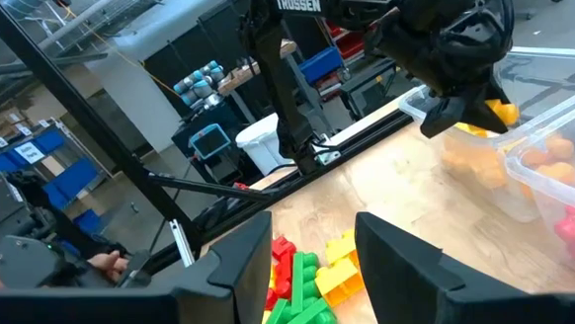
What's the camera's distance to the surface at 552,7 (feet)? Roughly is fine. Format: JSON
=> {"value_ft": 10}
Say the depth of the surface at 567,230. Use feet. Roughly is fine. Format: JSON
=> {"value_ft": 1}
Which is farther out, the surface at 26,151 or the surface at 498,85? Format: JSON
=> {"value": "surface at 26,151"}
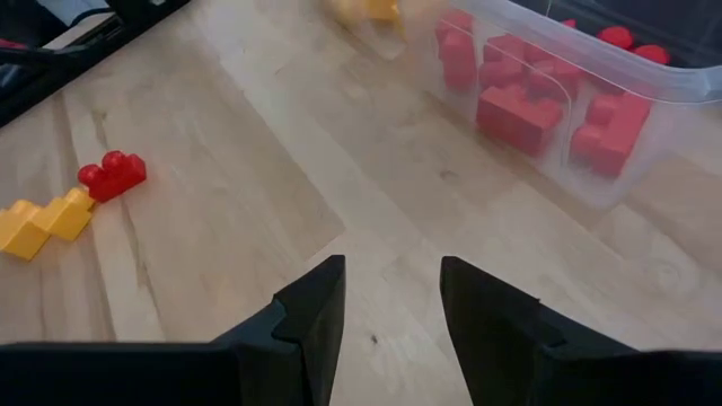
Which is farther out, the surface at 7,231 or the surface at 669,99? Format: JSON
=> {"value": "surface at 7,231"}
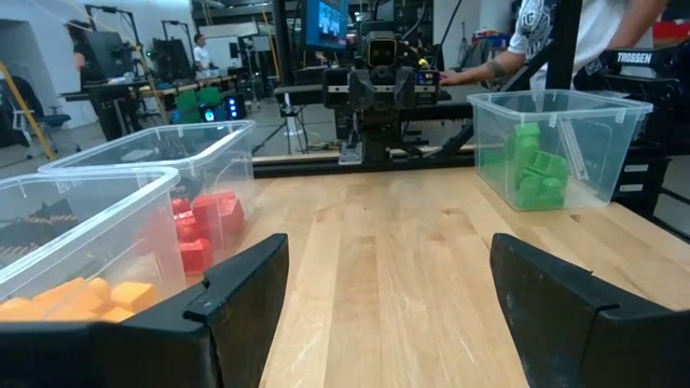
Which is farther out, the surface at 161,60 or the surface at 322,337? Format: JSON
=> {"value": "surface at 161,60"}
